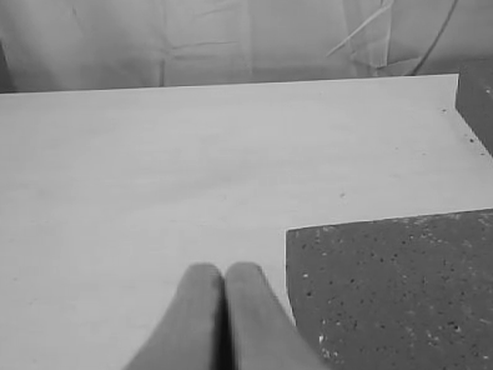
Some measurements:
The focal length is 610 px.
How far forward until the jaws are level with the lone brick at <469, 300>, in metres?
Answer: Approximately 0.160 metres.
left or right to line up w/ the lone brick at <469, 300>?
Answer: Right, no doubt.
